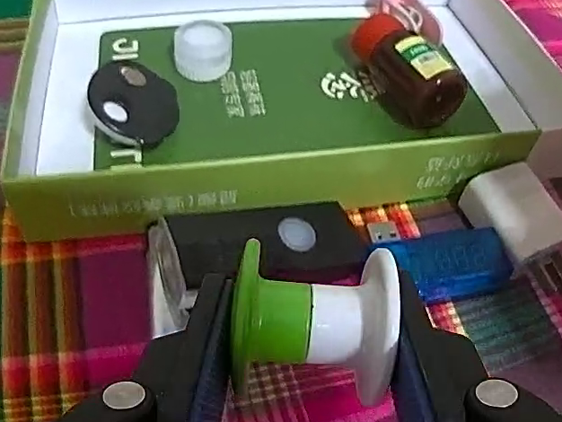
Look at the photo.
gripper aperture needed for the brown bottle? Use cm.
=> 3.2
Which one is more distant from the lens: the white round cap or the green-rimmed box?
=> white round cap
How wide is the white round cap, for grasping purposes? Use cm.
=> 2.6
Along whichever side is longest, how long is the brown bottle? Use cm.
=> 6.1
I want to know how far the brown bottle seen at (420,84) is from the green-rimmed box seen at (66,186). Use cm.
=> 14.7
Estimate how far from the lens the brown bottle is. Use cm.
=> 23.1
